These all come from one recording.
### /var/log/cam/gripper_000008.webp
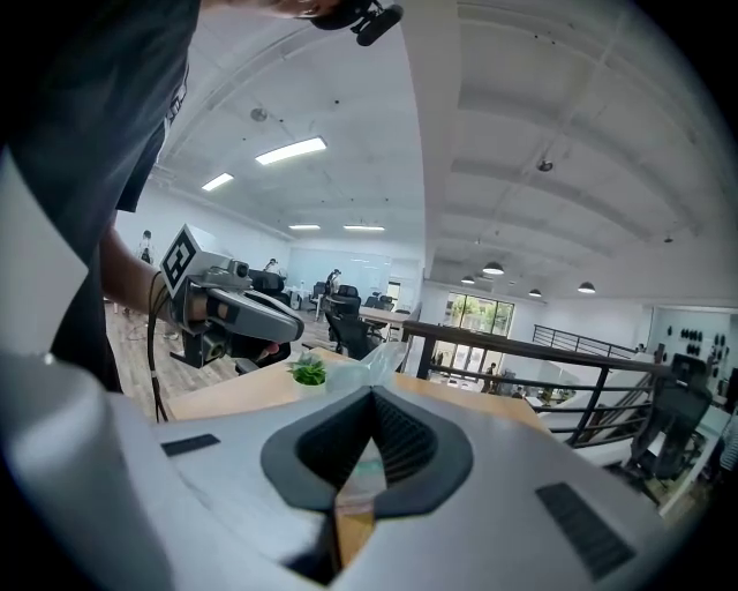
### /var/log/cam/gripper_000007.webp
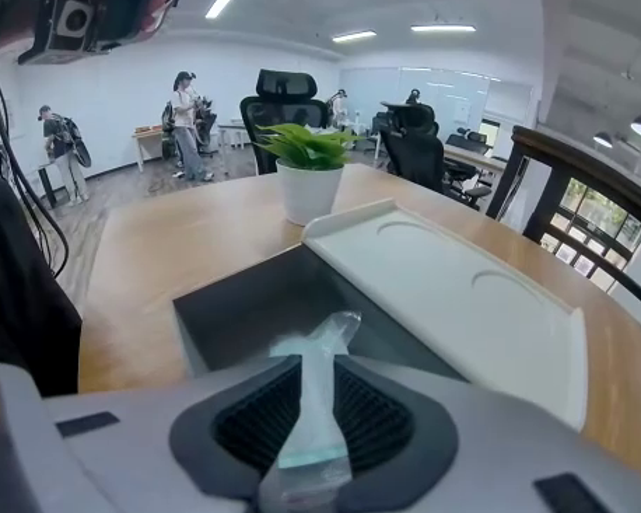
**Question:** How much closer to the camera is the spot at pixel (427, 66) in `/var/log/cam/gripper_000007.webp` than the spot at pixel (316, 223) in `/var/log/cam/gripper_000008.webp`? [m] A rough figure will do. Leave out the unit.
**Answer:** 2.4

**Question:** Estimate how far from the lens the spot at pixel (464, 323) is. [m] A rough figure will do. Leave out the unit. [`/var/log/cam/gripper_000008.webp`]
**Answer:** 5.9

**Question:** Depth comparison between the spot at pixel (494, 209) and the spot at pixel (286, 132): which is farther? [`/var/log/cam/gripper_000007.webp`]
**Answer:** spot at pixel (494, 209)

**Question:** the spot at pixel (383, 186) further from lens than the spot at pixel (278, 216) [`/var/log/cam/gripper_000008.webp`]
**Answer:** No.

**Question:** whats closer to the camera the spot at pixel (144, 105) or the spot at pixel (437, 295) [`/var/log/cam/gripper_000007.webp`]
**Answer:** spot at pixel (437, 295)

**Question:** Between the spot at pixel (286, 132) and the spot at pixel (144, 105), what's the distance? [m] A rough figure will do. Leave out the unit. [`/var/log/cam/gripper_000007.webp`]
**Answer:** 5.4

